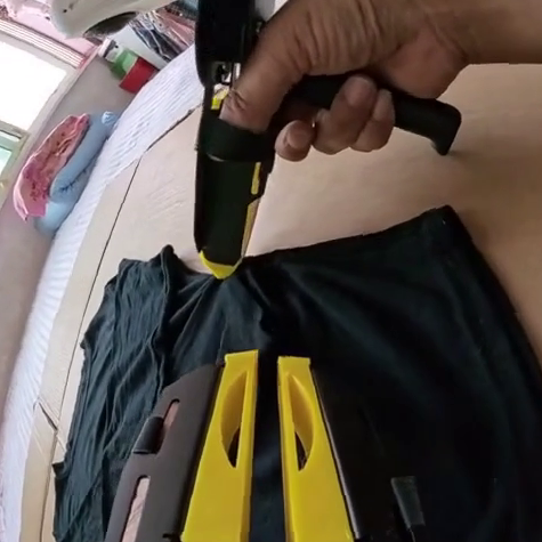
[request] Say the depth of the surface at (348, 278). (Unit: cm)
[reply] Roughly 27.0 cm.
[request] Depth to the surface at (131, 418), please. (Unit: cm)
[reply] Roughly 41.1 cm.
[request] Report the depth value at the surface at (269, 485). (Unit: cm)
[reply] Roughly 23.7 cm.
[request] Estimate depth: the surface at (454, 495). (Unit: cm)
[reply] Roughly 15.0 cm.
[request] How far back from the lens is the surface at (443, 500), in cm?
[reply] Roughly 15.3 cm.
